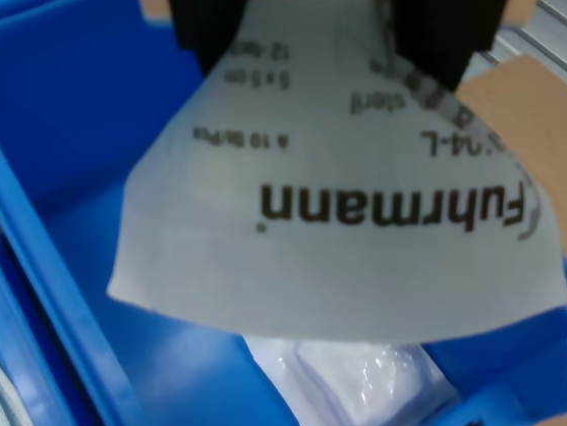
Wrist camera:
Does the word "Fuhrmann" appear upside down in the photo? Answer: Yes, it does.
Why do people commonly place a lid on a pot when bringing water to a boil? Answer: A lid traps heat and steam, so the water boils sooner.
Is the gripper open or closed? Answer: Open, with its fingers apart.
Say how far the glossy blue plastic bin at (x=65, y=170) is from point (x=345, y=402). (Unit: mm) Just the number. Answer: 179
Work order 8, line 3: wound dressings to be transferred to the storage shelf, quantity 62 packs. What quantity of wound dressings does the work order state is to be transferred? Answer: The work order states a quantity of 62 packs.
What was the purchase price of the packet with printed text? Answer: The photo cannot show that.
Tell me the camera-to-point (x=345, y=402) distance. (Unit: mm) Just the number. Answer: 272
